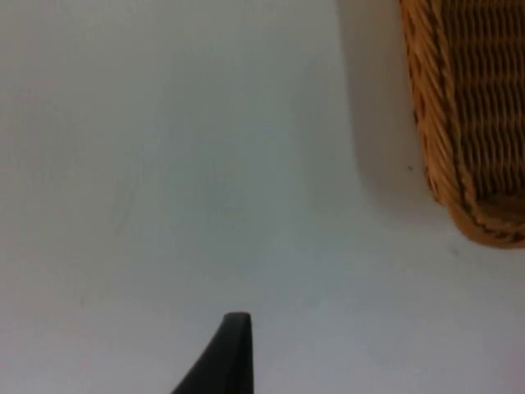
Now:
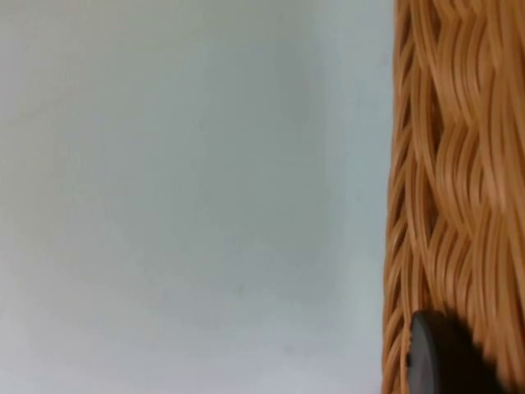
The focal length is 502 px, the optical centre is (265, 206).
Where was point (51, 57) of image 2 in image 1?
out of view
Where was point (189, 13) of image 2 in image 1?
out of view
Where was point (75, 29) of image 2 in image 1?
out of view
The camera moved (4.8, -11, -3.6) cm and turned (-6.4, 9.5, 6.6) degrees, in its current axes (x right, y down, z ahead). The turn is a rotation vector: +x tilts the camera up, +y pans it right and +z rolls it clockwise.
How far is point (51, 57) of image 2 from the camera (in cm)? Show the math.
Same point in image 1: out of view, so can't triangulate
Estimated depth ~ 33.9 cm
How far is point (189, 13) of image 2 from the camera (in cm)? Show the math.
Same point in image 1: out of view, so can't triangulate
Estimated depth ~ 36.9 cm
